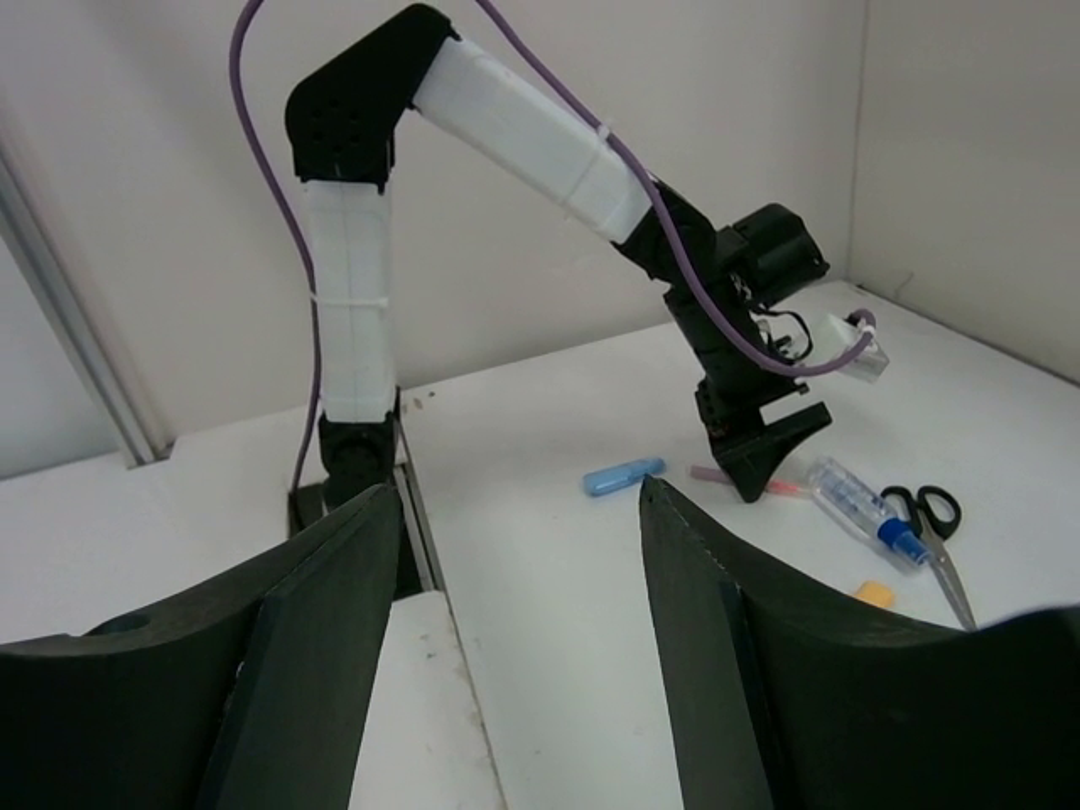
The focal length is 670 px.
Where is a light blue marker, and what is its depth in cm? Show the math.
Position in the image: (613, 480)
Edge pixels: (584, 487), (664, 465)
Size in the image = sqrt((664 - 584)^2 + (487 - 465)^2) = 83 px
Physical size: about 8.6 cm
Distance = focal length * physical size / size in the image = 670 * 8.6 / 83 = 69.4 cm
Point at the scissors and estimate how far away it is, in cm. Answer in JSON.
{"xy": [939, 527], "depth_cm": 55.5}
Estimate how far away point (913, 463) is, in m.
0.637
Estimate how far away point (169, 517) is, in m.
0.703
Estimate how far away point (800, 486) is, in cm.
62.6
